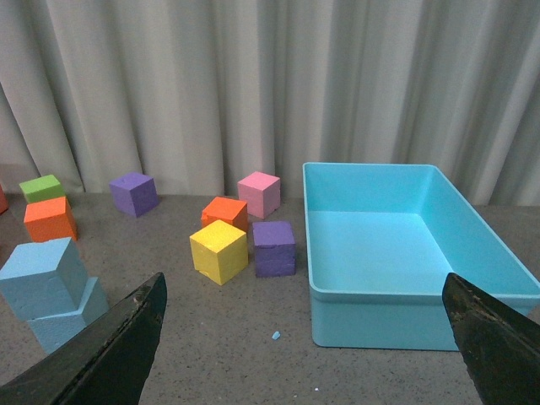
The resting blue block at column 44, row 276 is on the left or the right of the end effector?
left
The resting blue block at column 44, row 276: still ahead of the fingertips after they advance 40 centimetres in the direction they face?
no
